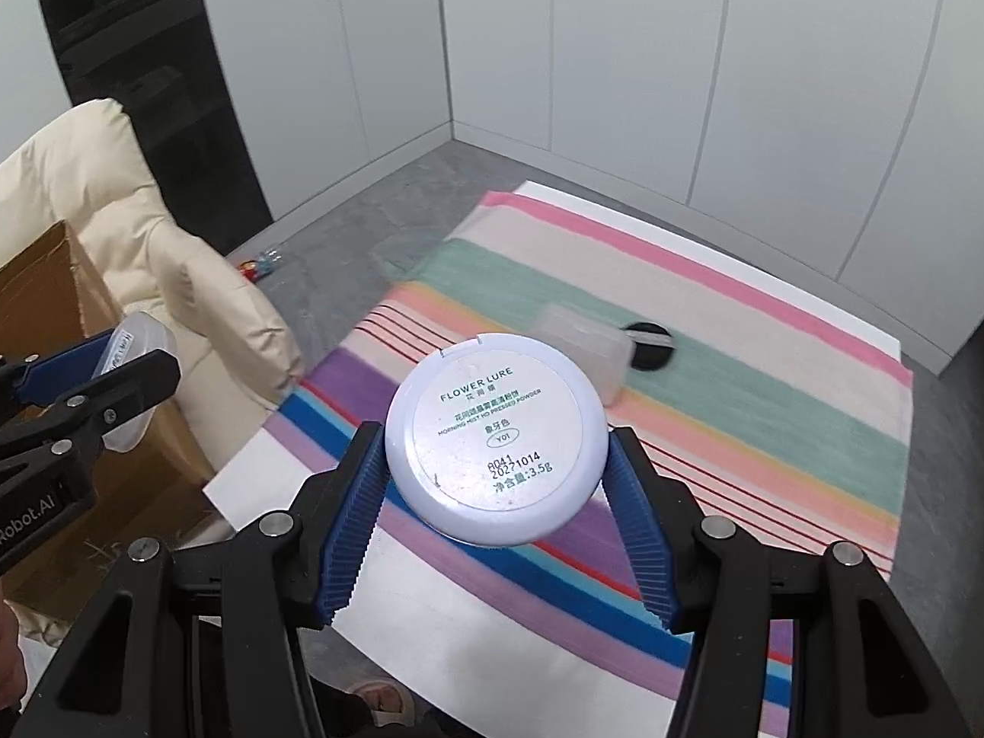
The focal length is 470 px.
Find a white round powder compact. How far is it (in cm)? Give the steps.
Position in the image: (496, 432)
Opposite edges: (394, 480), (599, 403)
Apparent size = √((599 - 394)² + (480 - 403)²) = 219 px
Physical size ≈ 5.4 cm
Depth = focal length · physical size / apparent size = 470 · 5.4 / 219 = 11.6 cm
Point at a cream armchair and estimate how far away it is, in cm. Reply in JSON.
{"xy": [107, 209], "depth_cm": 49.5}
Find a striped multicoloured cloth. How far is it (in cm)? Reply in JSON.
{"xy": [784, 419], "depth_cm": 36.6}
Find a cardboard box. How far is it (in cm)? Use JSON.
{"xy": [170, 474], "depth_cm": 31.2}
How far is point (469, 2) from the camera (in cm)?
122.0
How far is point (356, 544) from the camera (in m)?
0.086
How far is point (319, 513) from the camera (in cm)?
7.9
